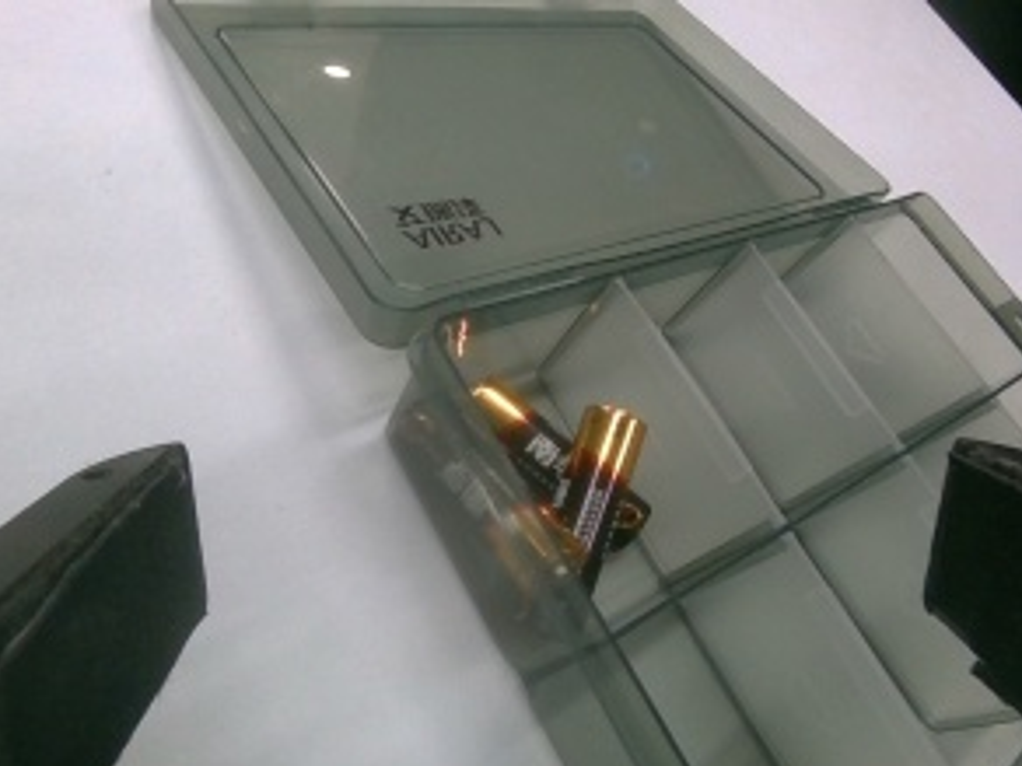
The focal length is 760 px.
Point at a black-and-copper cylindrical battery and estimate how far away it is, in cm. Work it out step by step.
Pixel: (610, 428)
Edge pixels: (562, 485), (619, 504)
Apparent size = sqrt((619 - 562)^2 + (504 - 485)^2) = 60 px
Actual size: about 1.2 cm
Distance = focal length * actual size / apparent size = 760 * 1.2 / 60 = 15.2 cm
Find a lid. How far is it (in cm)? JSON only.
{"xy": [502, 145], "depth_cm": 23.8}
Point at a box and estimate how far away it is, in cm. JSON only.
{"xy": [579, 215], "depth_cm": 23.7}
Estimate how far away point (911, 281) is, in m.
0.251
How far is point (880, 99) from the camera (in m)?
0.365
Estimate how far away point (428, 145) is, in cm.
22.4
